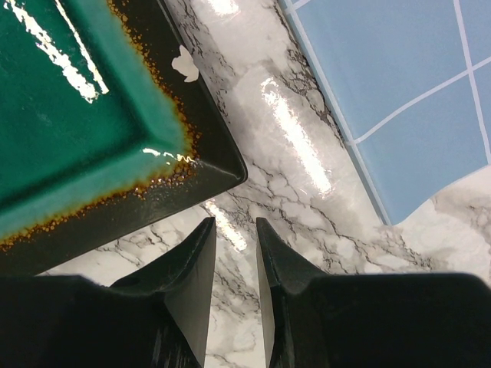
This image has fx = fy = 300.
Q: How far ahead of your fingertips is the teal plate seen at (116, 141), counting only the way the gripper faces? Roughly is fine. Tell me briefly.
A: To be level with the teal plate seen at (116, 141), the gripper must still advance 50mm.
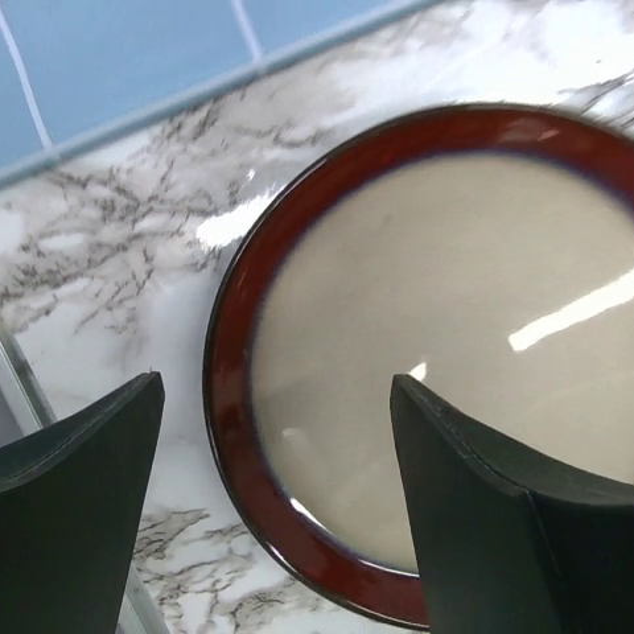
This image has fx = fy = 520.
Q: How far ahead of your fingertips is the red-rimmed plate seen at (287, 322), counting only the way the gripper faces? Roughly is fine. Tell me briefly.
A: To be level with the red-rimmed plate seen at (287, 322), the gripper must still advance 46mm.
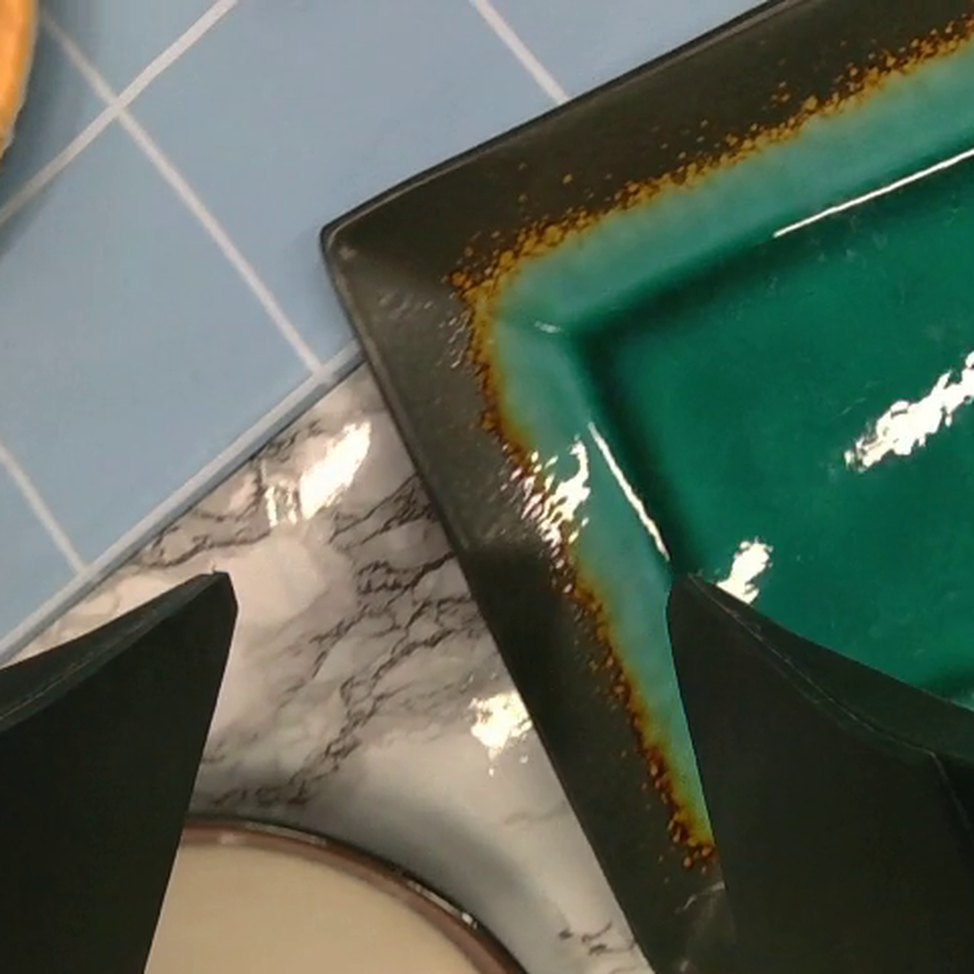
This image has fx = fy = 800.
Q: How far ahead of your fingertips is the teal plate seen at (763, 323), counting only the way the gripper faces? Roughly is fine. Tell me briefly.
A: To be level with the teal plate seen at (763, 323), the gripper must still advance 65mm.
